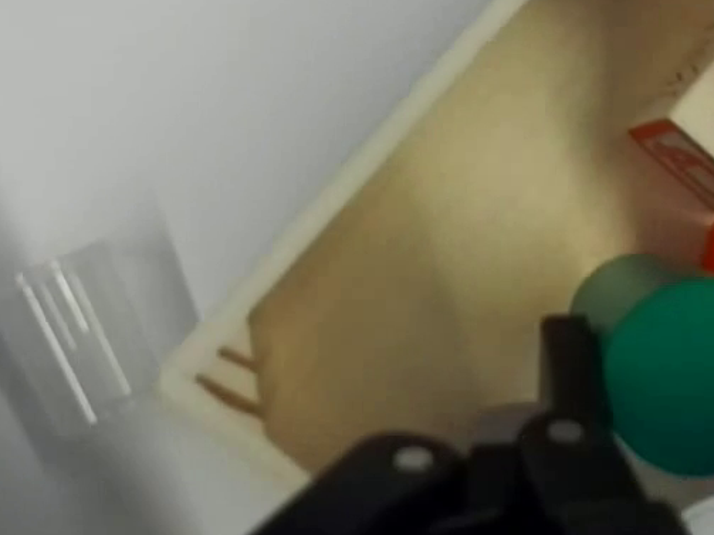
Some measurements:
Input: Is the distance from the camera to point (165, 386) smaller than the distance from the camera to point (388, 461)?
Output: No.
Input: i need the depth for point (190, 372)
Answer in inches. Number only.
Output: 6.5
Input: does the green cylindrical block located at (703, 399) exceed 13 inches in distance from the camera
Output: No.
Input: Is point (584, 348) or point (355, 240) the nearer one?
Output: point (584, 348)
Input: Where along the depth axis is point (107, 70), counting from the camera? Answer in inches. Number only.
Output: 8.9
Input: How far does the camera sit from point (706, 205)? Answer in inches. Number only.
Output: 8.9
